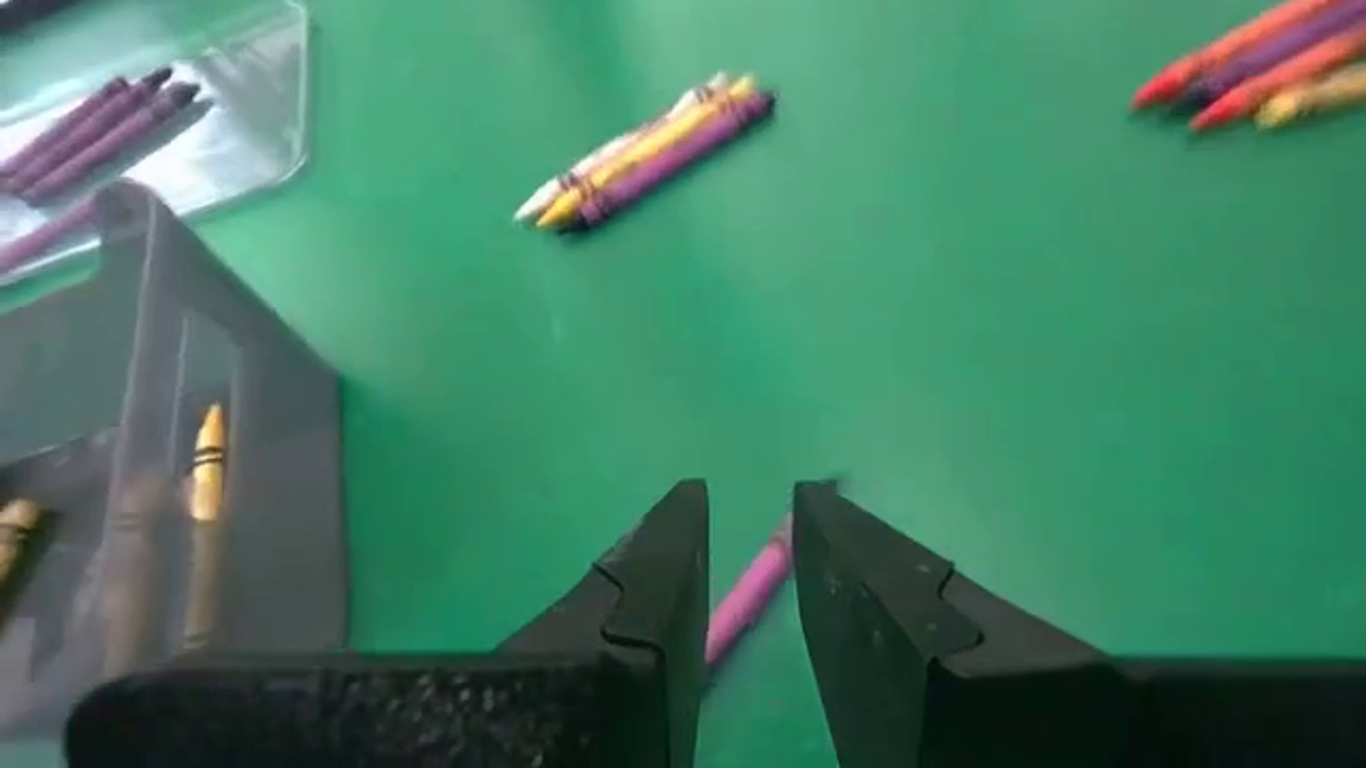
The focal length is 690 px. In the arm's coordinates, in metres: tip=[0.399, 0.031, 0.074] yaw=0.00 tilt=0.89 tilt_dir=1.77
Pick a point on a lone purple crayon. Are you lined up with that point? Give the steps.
Lone purple crayon: pixel (748, 594)
Where the gripper would land if it went straight down: (804, 610)
Offset right in the image ≈ -0.013 m
Offset up in the image ≈ 0.003 m
Image right, in the arm's axes = (cos(yaw), sin(yaw)) = (cos(0.00), sin(0.00)) = (1.000, 0.000)
Image up, in the arm's axes = (-sin(yaw), cos(yaw)) = (0.000, 1.000)
Move = offset right × image right + offset up × image up = -0.013 × (1.000, 0.000) + 0.003 × (0.000, 1.000) = (-0.013, 0.003) m
Goal = tip + move = (0.399, 0.031) + (-0.013, 0.003) = (0.386, 0.034) m
Distance to move = √((-0.013)² + 0.003²) = 0.013 m
Lined up (within 0.02 m)? 0.013 < 0.02, so yes
